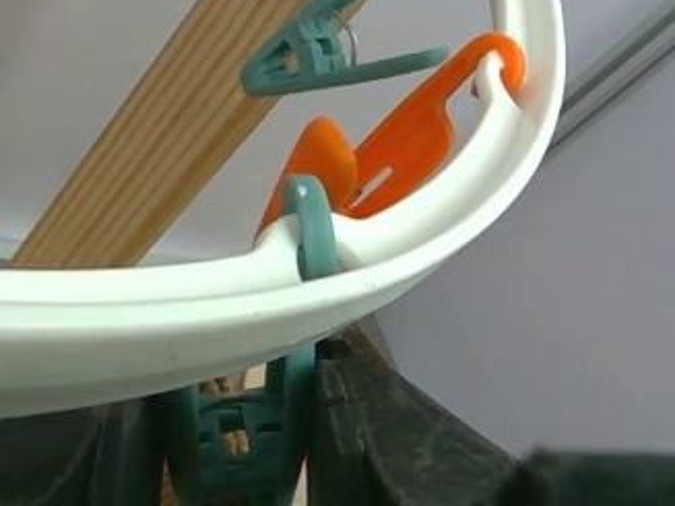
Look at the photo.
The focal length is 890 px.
| the surface at (234, 228) depth estimate | 29.7 in |
| closer one (the surface at (599, 112), the surface at (197, 162)) | the surface at (197, 162) |
| true distance the surface at (23, 219) to the surface at (576, 188) | 18.2 in |
| foreground pick, the surface at (23, 219) vs the surface at (576, 188) | the surface at (23, 219) |
| the surface at (599, 112) / the surface at (197, 162) distance | 21.2 in |
| the surface at (195, 224) camera depth | 28.8 in |
